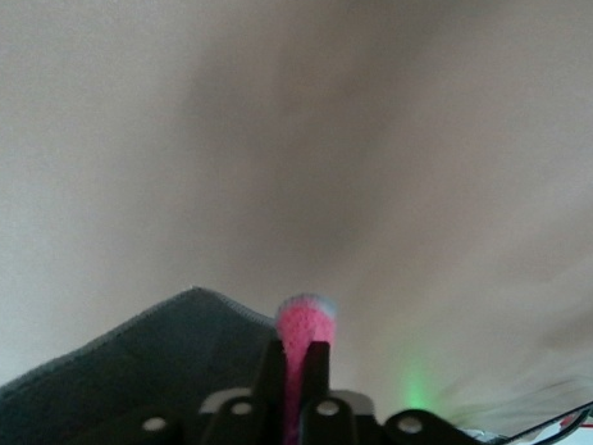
Range to the point at (9, 313)?
[a] 0.311 meters
[b] 0.476 meters
[c] 0.203 meters

[b] 0.476 meters

Camera-to-point at (167, 232) range?
[a] 0.859 meters
[b] 0.090 meters
[c] 0.192 meters
[d] 0.406 meters

[d] 0.406 meters

Which is nearest the camera out of the point at (400, 62) and the point at (287, 440)?
[a] the point at (400, 62)
[b] the point at (287, 440)

[b] the point at (287, 440)

Can you tell how far the point at (546, 134) is from the camera?
[a] 0.140 meters
[b] 0.344 meters
[c] 0.089 meters
[d] 0.219 meters

[b] 0.344 meters

Quick one: depth of the point at (243, 195)?
[a] 0.379 meters
[b] 0.714 meters

[a] 0.379 meters

Work out how far the point at (555, 384) is from the camera's viewpoint.
[a] 0.094 meters
[b] 0.338 meters
[c] 0.178 meters
[d] 0.641 meters

[d] 0.641 meters

